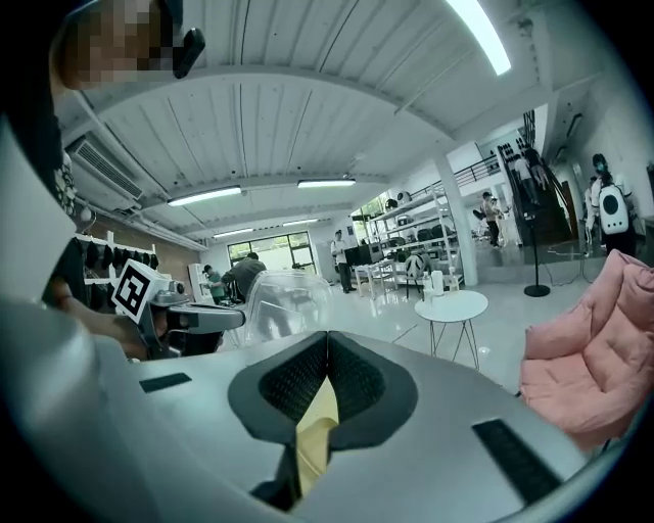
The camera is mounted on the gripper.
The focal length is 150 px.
1. What distance separates pixel column 261, row 122 from the camera?
Its depth is about 1.45m.
2. does pixel column 455, row 294 exceed 2.1m in distance from the camera
No
3. Find the depth of pixel column 377, row 303.
2.98m from the camera.
4. Give me the depth of pixel column 383, row 286.
Pixel column 383, row 286 sits about 3.72m away.
5. Depth estimate for pixel column 356, row 135, please.
About 2.06m.
6. Of pixel column 231, row 316 and pixel column 224, row 246, which sits deeper in the scene?
Pixel column 224, row 246 sits farther back.
7. Measure how far pixel column 455, row 294 and pixel column 231, row 316 are from each other.
Roughly 1.34m in a straight line.
